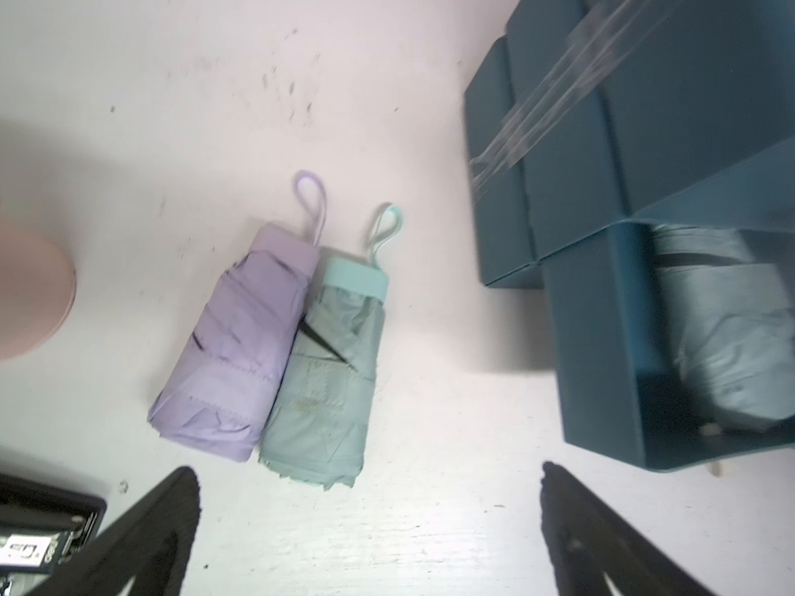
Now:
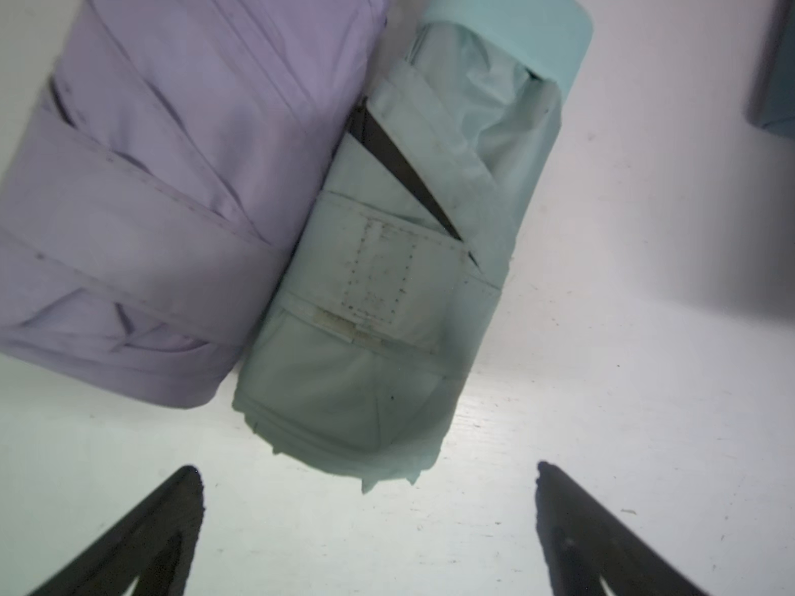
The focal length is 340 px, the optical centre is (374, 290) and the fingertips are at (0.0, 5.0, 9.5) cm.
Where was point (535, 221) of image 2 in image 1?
[394, 347]
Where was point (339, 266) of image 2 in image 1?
[300, 383]
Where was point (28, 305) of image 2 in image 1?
[186, 417]
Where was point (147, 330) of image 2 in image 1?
[226, 422]
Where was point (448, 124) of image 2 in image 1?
[336, 321]
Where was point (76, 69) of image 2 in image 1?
[204, 331]
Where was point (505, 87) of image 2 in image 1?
[358, 301]
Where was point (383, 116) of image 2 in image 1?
[311, 322]
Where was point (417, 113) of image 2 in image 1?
[324, 319]
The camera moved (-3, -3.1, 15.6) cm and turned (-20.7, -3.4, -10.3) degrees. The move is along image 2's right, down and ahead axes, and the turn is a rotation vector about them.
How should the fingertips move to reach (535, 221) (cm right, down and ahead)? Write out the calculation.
Match in image 1: (394, 347)
Lens distortion: small
Without the rotation = (394, 347) rotated by (20.7, 3.4, 10.3) degrees = (415, 228)
Shift in x = 415 − 535 = -120 px
Pixels from centre = 415 − 374 = 41 px
Depth = (focal length × move right − pixels from centre × move ahead) / shift = (340 × (-3) − 41 × 15.6) / (-120) = (-1020 − 639.6) / (-120) = -1659.6 / (-120) = 13.8 cm
Right of the camera ≈ 6.5 cm
Down from the camera ≈ -2.6 cm
Offset = (right, down, depth) − fingertips = (6.5, -2.6, 13.8) − (0.0, 5.0, 9.5) = (6.5, -7.6, 4.3) cm
Would closing now pinch that exact spot? no
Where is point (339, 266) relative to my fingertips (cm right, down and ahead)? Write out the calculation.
Match in image 1: (300, 383)
Lens distortion: small, but non-square pixels can throw off triangulation
Depth ≈ 9.9 cm
Right of the camera = (x − centre x) × depth / focal length = (339 − 374) × 9.9 / 340 = -1.0 cm
Down from the camera = (y − centre y) × depth / focal length = (266 − 290) × 9.9 / 340 = -0.7 cm
Offset = (right, down, depth) − fingertips = (-1.0, -0.7, 9.9) − (0.0, 5.0, 9.5) = (-1.0, -5.7, 0.4) cm
Would closing now pinch that exact spot? no
